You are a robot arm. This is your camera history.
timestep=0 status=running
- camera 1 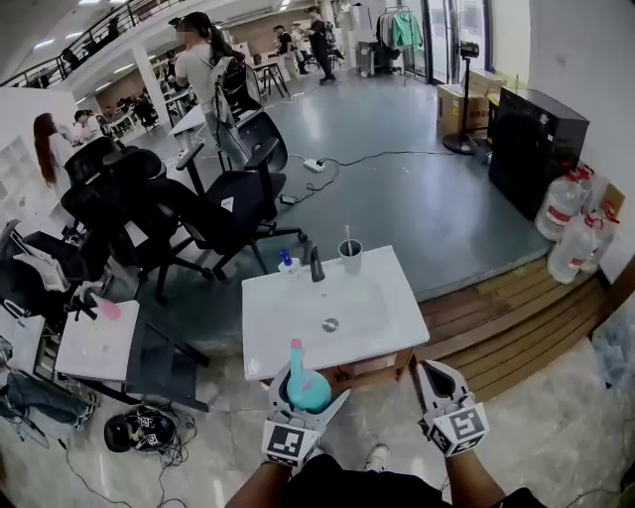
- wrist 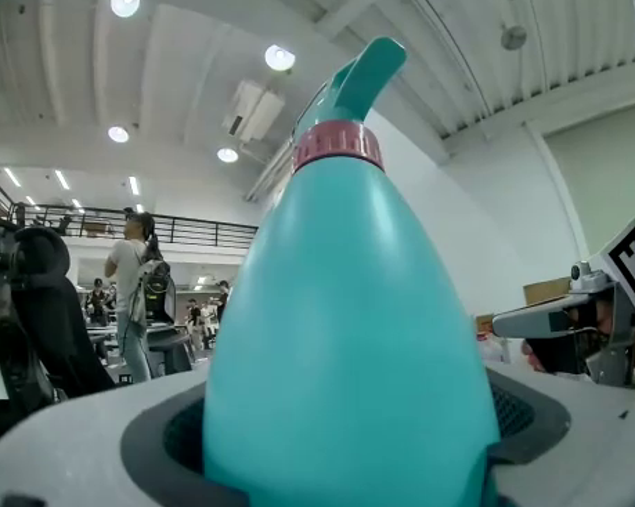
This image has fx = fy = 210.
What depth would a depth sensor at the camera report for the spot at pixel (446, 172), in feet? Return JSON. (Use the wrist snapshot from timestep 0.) {"answer_ft": 7.2}
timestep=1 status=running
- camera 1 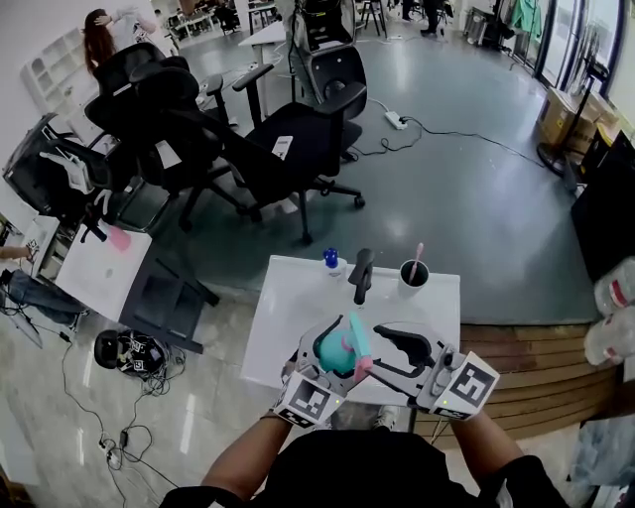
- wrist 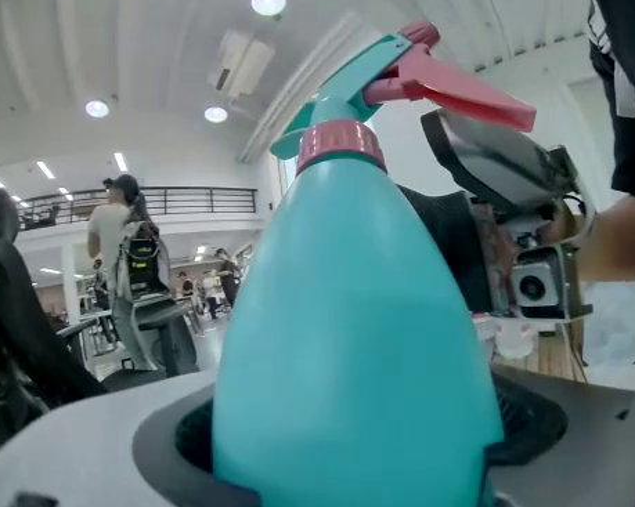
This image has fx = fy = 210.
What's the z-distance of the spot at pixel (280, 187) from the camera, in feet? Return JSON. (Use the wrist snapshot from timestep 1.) {"answer_ft": 19.0}
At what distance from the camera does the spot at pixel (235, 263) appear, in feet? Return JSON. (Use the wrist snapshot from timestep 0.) {"answer_ft": 20.6}
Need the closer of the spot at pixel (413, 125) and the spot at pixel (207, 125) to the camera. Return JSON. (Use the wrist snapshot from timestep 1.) {"answer": "spot at pixel (413, 125)"}
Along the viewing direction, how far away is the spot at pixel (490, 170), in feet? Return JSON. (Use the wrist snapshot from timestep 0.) {"answer_ft": 5.7}
